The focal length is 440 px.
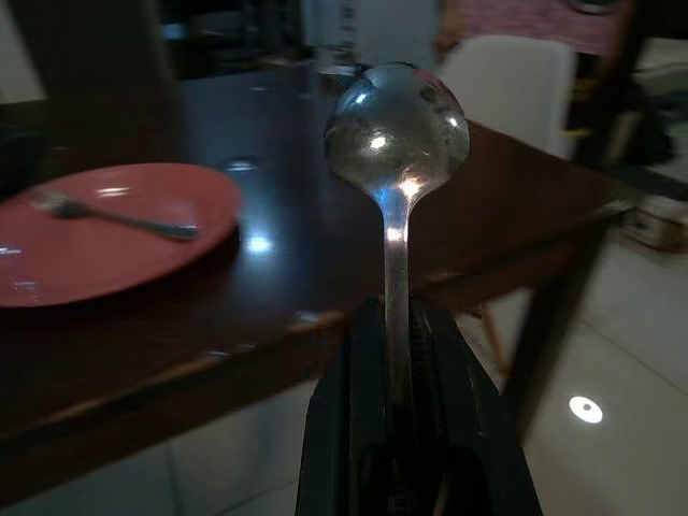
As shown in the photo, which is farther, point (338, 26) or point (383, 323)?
point (338, 26)

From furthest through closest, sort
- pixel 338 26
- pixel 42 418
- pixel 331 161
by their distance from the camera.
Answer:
pixel 338 26 → pixel 42 418 → pixel 331 161

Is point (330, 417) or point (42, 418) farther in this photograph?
point (42, 418)

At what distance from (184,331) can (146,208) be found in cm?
17.6

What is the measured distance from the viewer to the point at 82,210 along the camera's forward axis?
0.396 m

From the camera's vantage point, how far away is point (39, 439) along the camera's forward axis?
0.782 ft

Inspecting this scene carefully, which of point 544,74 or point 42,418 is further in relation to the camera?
point 544,74

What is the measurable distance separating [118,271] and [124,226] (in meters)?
0.072

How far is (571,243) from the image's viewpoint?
1.353ft

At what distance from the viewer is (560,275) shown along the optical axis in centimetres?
45.4

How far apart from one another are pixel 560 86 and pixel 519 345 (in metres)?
0.534

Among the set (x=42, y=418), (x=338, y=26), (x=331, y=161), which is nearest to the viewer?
(x=331, y=161)

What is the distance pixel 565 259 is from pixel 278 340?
11.82 inches

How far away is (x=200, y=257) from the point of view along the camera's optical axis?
0.346m

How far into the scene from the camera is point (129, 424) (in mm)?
262

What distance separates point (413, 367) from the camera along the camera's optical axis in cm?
8.3

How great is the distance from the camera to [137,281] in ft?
0.985

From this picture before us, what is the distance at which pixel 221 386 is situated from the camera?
0.927 feet

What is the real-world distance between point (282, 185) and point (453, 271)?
0.658 ft

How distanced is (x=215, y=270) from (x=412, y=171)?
242 mm

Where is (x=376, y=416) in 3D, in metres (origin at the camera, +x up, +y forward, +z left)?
(-0.027, 0.071, -0.005)

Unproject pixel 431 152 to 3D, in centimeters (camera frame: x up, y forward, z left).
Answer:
(2.9, 12.7, -2.5)

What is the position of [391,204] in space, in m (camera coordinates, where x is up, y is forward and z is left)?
(0.013, 0.121, -0.013)
